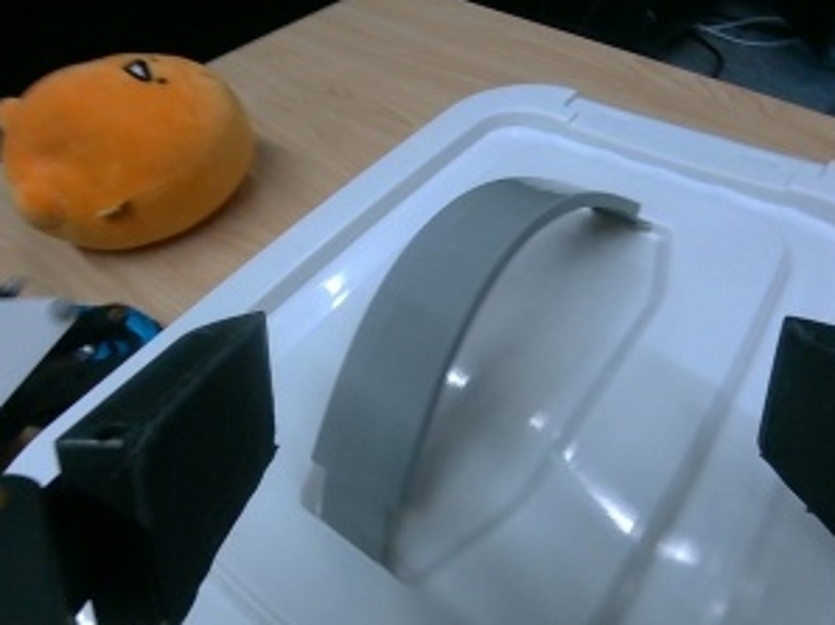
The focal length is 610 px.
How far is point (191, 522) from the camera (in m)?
0.07
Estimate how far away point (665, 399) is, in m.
0.15
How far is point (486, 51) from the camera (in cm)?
54.5
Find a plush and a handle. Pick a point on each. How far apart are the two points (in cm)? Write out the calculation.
Plush: at (124, 152), depth ≈ 34.2 cm
Handle: at (410, 337), depth ≈ 12.5 cm
Offset across the image ≈ 20.3 cm
Depth offset = 34.2 - 12.5 = 21.7 cm
Distance = √(offset across the image² + depth offset²) = √(20.3² + 21.7²) = 29.7 cm
